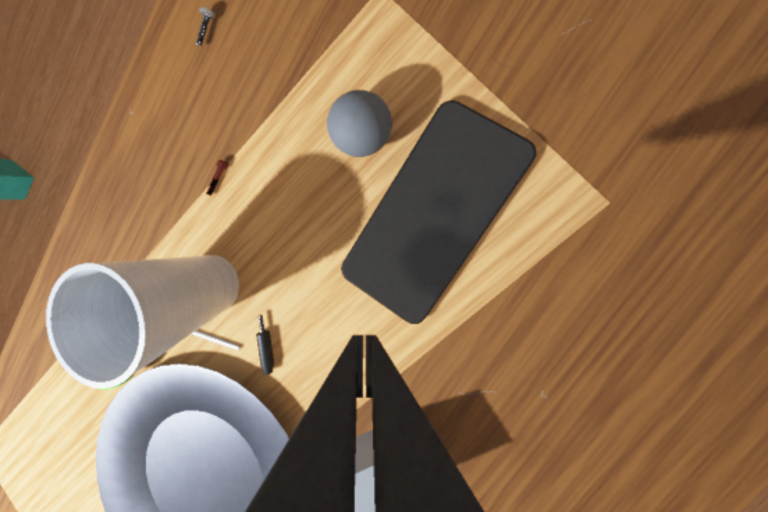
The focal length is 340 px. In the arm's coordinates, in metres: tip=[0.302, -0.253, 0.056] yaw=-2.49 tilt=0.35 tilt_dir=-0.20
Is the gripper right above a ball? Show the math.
Ball: pixel (359, 123)
Going straight down, the gripper lands at: (402, 274)
Offset right in the picture ≈ -0.023 m
Offset up in the picture ≈ 0.097 m
Picture right, in the arm's axes = (cos(yaw), sin(yaw)) = (cos(-2.49), sin(-2.49)) = (-0.795, -0.606)
Picture up, in the arm's axes = (-sin(yaw), cos(yaw)) = (0.606, -0.795)
Move = offset right × picture right + offset up × picture up = -0.023 × (-0.795, -0.606) + 0.097 × (0.606, -0.795) = (0.077, -0.063) m
Target = tip + move = (0.302, -0.253) + (0.077, -0.063) = (0.379, -0.316) m
Distance to move = √(0.077² + (-0.063)²) = 0.099 m
Lined up (within 0.02 m)? 0.099 ≥ 0.02, so no
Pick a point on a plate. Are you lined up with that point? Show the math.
Plate: pixel (182, 458)
Going straight down, the gripper lands at: (402, 274)
Offset right in the picture ≈ -0.186 m
Offset up in the picture ≈ -0.170 m
Picture right, in the arm's axes = (cos(yaw), sin(yaw)) = (cos(-2.49), sin(-2.49)) = (-0.795, -0.606)
Picture up, in the arm's axes = (-sin(yaw), cos(yaw)) = (0.606, -0.795)
Move = offset right × picture right + offset up × picture up = -0.186 × (-0.795, -0.606) + (-0.170) × (0.606, -0.795) = (0.045, 0.248) m
Target = tip + move = (0.302, -0.253) + (0.045, 0.248) = (0.347, -0.005) m
Distance to move = √(0.045² + 0.248²) = 0.252 m
Lined up (within 0.02 m)? 0.252 ≥ 0.02, so no
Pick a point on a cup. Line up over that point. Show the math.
Cup: pixel (109, 315)
Going straight down, the gripper lands at: (402, 274)
Offset right in the picture ≈ -0.184 m
Offset up in the picture ≈ -0.025 m
Picture right, in the arm's axes = (cos(yaw), sin(yaw)) = (cos(-2.49), sin(-2.49)) = (-0.795, -0.606)
Picture up, in the arm's axes = (-sin(yaw), cos(yaw)) = (0.606, -0.795)
Move = offset right × picture right + offset up × picture up = -0.184 × (-0.795, -0.606) + (-0.025) × (0.606, -0.795) = (0.131, 0.131) m
Target = tip + move = (0.302, -0.253) + (0.131, 0.131) = (0.433, -0.122) m
Distance to move = √(0.131² + 0.131²) = 0.185 m
Lined up already (within 0.02 m)? 0.185 ≥ 0.02, so no
